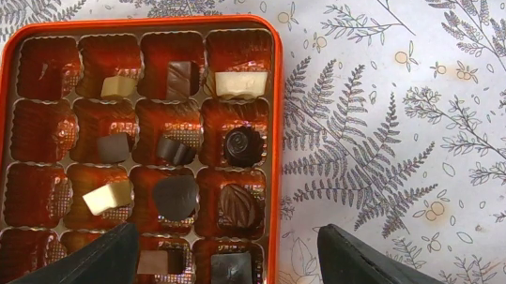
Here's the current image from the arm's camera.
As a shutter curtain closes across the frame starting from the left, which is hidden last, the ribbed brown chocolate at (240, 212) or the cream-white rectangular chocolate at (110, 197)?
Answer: The ribbed brown chocolate
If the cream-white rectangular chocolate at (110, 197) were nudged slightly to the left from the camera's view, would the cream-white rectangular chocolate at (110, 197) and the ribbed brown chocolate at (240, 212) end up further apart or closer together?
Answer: Further apart
